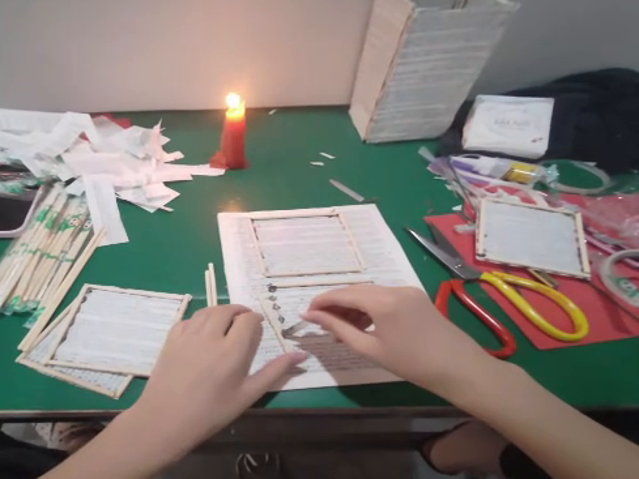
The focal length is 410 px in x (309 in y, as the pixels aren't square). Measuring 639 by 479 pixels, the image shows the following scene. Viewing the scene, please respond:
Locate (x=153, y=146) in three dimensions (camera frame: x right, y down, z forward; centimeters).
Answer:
(-22.9, -17.2, 54.6)

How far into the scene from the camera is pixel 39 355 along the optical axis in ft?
0.981

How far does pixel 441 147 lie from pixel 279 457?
2.919 feet

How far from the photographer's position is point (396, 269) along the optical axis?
17.51 inches

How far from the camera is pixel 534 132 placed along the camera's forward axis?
0.612 m

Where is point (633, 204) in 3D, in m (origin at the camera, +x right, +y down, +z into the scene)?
(0.310, -0.045, 0.512)

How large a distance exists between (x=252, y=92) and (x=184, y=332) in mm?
498

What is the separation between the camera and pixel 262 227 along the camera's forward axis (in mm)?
460

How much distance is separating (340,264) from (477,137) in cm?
33.6

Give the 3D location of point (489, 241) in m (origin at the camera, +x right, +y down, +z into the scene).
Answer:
(0.171, 0.005, 0.487)

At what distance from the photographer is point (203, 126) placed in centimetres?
61.5

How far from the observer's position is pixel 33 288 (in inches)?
13.45

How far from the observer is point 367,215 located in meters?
0.503

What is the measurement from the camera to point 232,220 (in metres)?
0.462

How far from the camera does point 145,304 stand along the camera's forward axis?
35.0 centimetres
